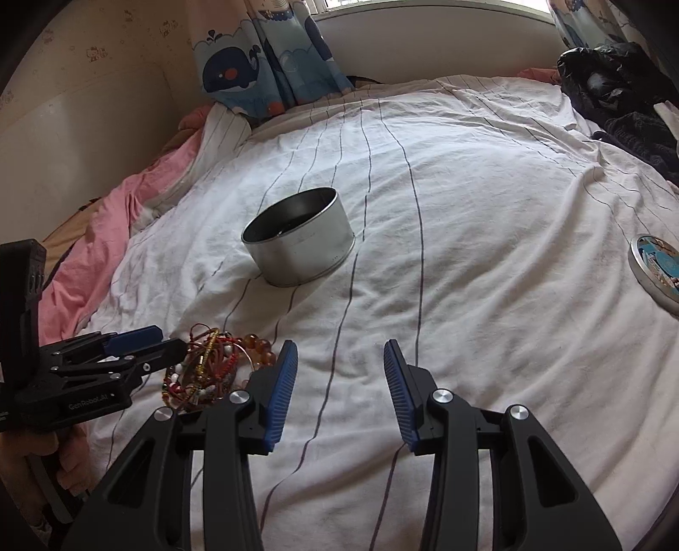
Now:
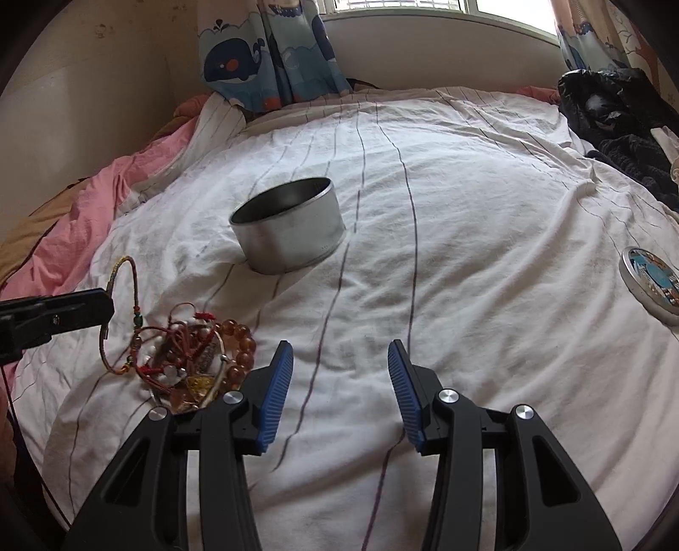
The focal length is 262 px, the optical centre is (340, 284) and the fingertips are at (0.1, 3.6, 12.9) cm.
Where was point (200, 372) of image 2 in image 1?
[226, 388]
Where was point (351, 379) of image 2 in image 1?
[363, 385]
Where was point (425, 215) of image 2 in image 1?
[431, 218]
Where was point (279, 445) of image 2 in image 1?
[299, 449]
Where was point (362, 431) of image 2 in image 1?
[373, 434]
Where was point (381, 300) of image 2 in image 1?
[390, 307]
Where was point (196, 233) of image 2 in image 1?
[212, 249]
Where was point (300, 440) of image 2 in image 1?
[317, 443]
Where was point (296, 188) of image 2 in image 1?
[304, 200]
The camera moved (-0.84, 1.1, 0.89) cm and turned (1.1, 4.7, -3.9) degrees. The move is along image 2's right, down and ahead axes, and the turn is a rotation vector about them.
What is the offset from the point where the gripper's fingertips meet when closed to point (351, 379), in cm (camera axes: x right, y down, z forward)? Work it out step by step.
Same point in image 1: (363, 385)
Lens distortion: too large to triangulate
Estimated depth: about 13.8 cm
Right of the camera: about 0.6 cm
Down from the camera: about 5.2 cm
Offset = (right, down, depth) - fingertips = (0.6, 5.2, 13.8) - (0.1, 3.6, 12.9) = (0.5, 1.6, 0.9) cm
If I closed now, would that point be between the fingertips? maybe
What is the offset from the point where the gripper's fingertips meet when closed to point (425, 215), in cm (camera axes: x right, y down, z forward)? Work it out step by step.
Same point in image 1: (431, 218)
Lens distortion: small
Without the rotation = (431, 218) rotated by (-1.1, -4.7, 3.9) degrees = (411, 230)
Shift in y = 230 - 215 = 15 px
Pixels from centre = 230 - 284 = -54 px
Depth = (focal length * move down - pixels from centre * move ahead) / shift = (262 * 1.1 - (-54) * 0.89) / 15 = (288.2 - (-48.06)) / 15 = 336.26 / 15 = 22.4 cm
Right of the camera: about 7.8 cm
Down from the camera: about -6.4 cm
Offset = (right, down, depth) - fingertips = (7.8, -6.4, 22.4) - (0.1, 3.6, 12.9) = (7.7, -10.0, 9.5) cm
If I closed now, would that point be between the fingertips? no
